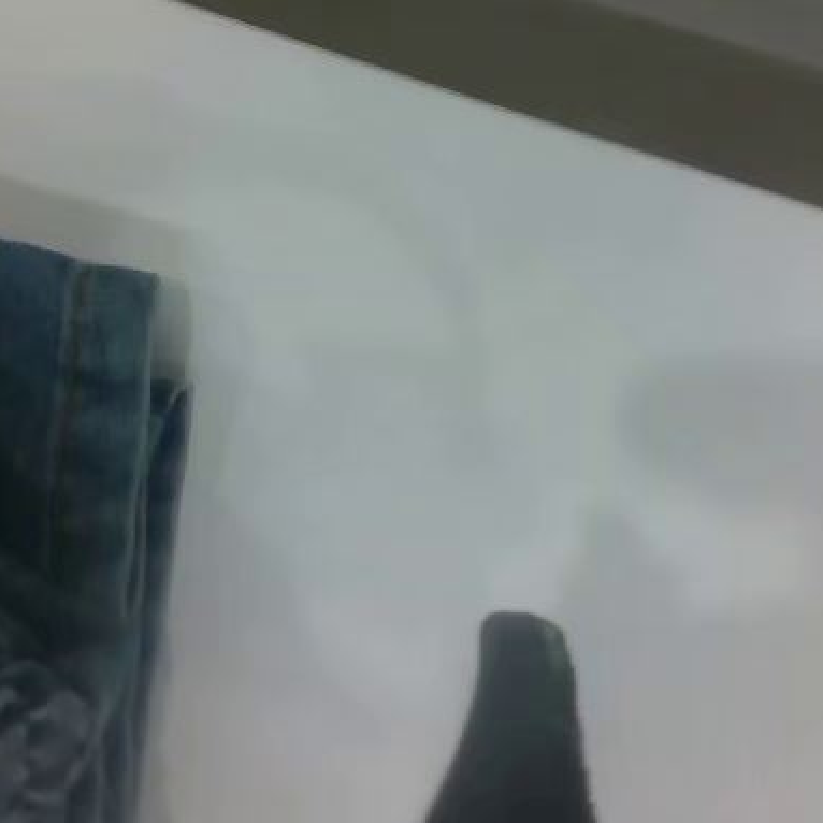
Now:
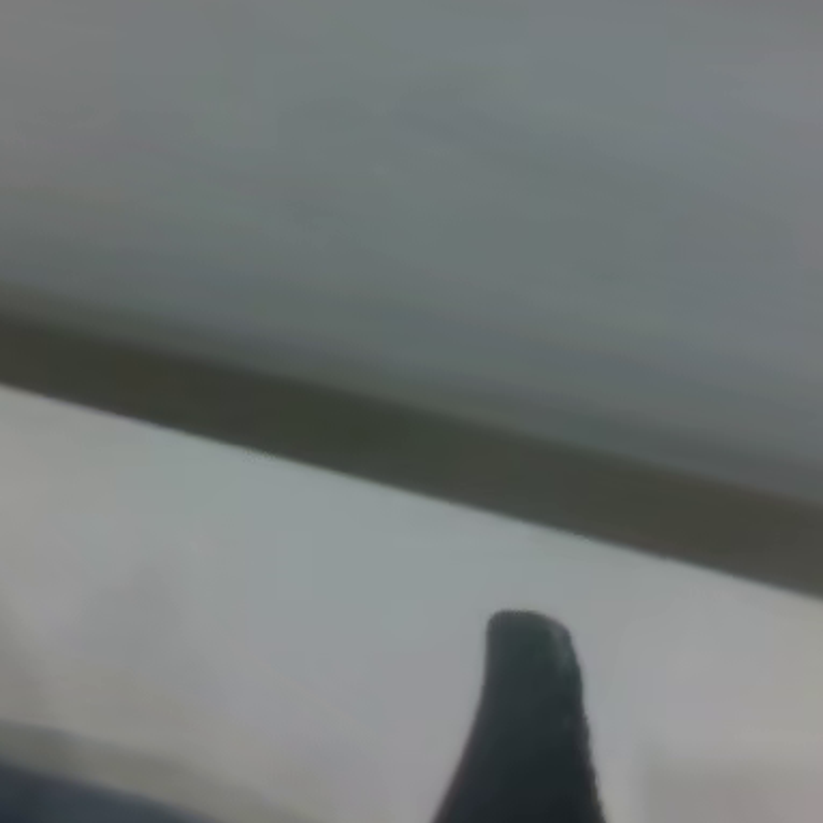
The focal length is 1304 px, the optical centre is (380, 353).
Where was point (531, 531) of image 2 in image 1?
[528, 138]
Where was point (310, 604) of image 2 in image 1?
[169, 234]
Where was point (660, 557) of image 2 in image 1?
[732, 189]
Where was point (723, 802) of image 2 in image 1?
[787, 571]
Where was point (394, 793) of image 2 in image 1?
[280, 525]
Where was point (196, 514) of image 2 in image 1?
out of view
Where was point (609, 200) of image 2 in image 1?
out of view
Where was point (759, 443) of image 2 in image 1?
out of view
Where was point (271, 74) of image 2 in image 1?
out of view
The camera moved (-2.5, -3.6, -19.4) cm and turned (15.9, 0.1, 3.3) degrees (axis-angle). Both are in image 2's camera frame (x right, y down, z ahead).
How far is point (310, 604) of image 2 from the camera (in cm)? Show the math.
Same point in image 1: (169, 234)
Lens distortion: small
Without the rotation = (169, 234) rotated by (-15.9, -0.1, -3.3) degrees = (168, 612)
Disparity in x = 168 - 310 = -142 px
Pixels from centre = 168 - 380 = -212 px
Depth = (focal length × move right - pixels from centre × move ahead) / disparity = (1304 × (-2.5) - (-212) × (-19.4)) / (-142) = (-3260 - 4112.8) / (-142) = -7372.8 / (-142) = 51.9 cm
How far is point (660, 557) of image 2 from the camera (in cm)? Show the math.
Same point in image 1: (732, 189)
Lens distortion: small
Without the rotation = (732, 189) rotated by (-15.9, -0.1, -3.3) degrees = (731, 533)
Disparity in x = 731 - 660 = 71 px
Pixels from centre = 731 - 380 = 351 px
Depth = (focal length × move right - pixels from centre × move ahead) / disparity = (1304 × (-2.5) - 351 × (-19.4)) / 71 = (-3260 - (-6809.4)) / 71 = 3549.4 / 71 = 50.0 cm
